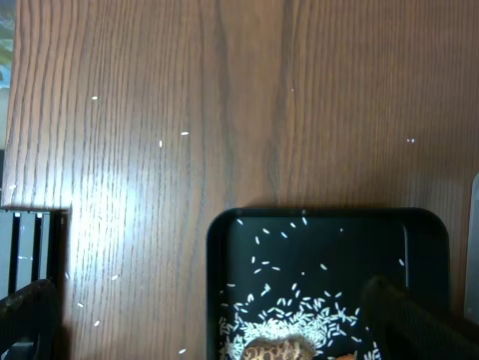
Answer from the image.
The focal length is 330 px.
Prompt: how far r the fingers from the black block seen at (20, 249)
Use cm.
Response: 25.1

